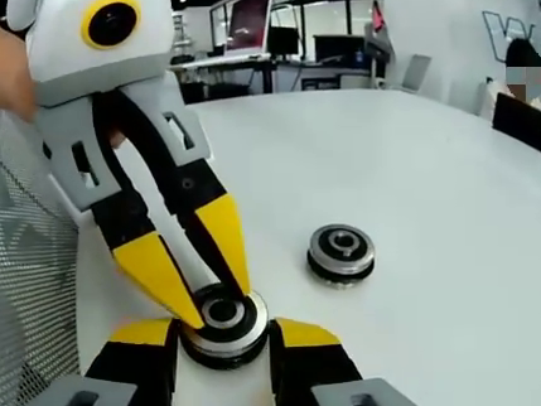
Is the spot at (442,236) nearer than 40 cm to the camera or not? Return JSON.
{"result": true}
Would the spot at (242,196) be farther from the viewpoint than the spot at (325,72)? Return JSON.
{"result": false}
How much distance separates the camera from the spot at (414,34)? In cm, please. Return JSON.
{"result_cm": 173.7}
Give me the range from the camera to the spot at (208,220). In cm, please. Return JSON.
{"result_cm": 11.8}
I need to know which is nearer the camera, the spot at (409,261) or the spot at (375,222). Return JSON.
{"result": "spot at (409,261)"}
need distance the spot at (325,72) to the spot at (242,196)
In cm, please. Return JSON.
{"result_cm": 207.2}
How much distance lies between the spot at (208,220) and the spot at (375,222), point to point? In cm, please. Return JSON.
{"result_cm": 15.0}
